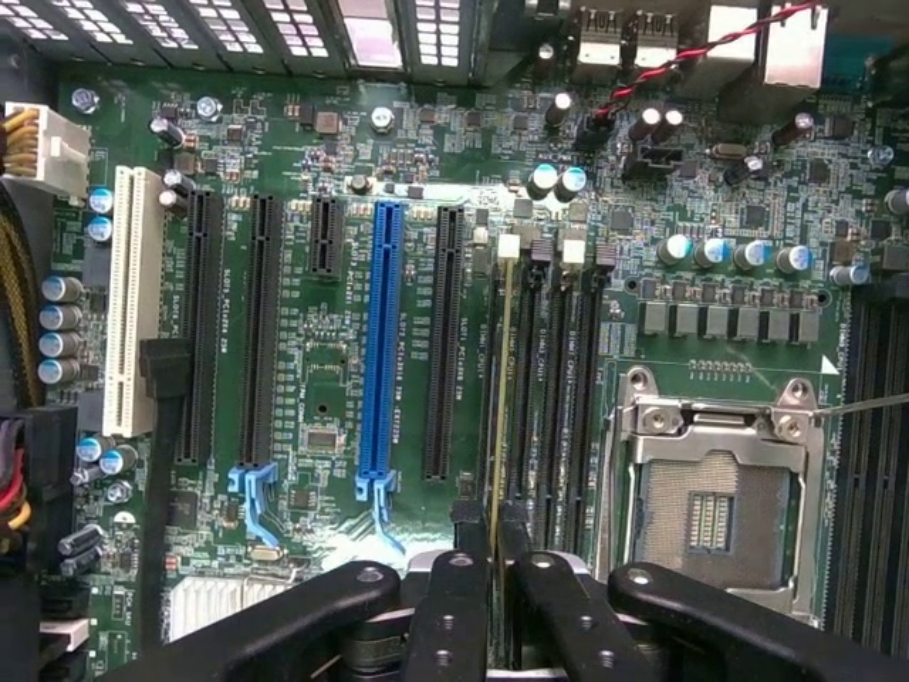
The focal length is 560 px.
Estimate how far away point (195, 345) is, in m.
0.18
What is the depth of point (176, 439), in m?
0.18
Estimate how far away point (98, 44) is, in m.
0.18
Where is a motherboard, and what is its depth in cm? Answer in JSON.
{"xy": [436, 301], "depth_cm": 18.5}
